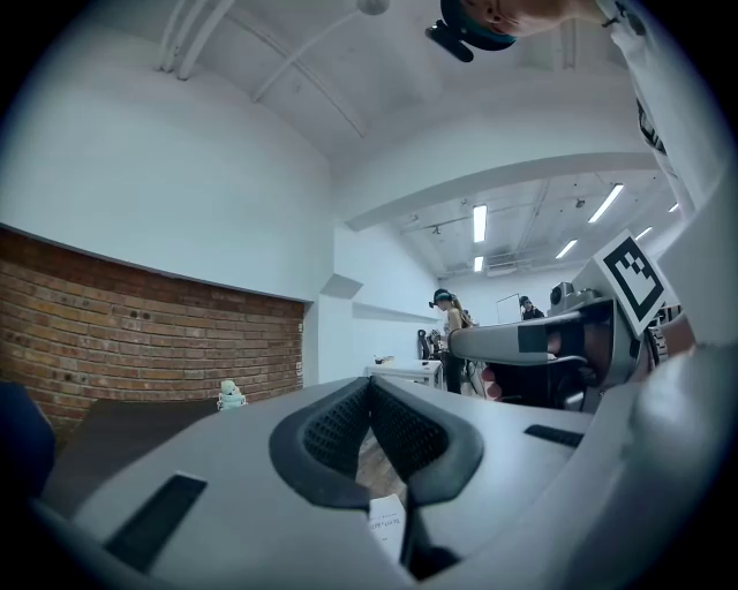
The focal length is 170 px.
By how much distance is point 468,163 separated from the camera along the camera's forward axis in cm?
102.8

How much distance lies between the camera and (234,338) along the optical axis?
987 millimetres

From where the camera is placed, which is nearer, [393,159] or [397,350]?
[393,159]

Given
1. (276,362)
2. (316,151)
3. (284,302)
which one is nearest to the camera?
(276,362)

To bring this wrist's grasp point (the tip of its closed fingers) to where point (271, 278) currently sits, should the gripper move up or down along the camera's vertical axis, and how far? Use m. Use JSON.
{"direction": "up", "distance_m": 0.132}

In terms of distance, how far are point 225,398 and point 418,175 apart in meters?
1.84

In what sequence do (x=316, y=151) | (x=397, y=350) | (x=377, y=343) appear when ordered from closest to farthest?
(x=316, y=151), (x=377, y=343), (x=397, y=350)

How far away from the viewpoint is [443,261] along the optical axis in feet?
17.59

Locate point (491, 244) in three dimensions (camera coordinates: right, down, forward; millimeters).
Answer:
(3506, -1261, 4277)

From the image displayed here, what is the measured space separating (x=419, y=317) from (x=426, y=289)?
1.05 meters

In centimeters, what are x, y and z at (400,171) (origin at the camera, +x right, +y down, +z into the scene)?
(28.7, -103.4, 134.5)

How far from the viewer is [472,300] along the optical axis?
18.758 feet

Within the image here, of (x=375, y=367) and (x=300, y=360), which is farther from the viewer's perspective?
(x=375, y=367)

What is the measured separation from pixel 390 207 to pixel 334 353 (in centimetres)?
136.8

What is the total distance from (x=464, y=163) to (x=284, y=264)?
5.160 feet

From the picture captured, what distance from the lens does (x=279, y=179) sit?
4.158 feet

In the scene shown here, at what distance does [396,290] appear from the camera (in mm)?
3021

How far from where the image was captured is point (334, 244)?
1.45 meters

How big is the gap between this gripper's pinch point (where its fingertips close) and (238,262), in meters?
1.21

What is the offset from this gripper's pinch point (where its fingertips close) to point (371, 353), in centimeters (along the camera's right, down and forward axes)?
(4.8, 83.9, 224.2)

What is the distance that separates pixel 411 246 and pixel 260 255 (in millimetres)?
3704

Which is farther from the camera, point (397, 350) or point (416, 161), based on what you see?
point (397, 350)

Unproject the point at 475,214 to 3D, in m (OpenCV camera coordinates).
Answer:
(1.819, -1.259, 2.554)

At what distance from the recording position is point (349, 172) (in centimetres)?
170.5

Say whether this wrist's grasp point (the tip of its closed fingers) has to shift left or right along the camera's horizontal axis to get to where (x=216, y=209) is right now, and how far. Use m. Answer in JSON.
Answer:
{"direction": "left", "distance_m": 0.959}

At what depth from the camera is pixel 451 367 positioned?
1.75m

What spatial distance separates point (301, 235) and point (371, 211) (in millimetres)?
653
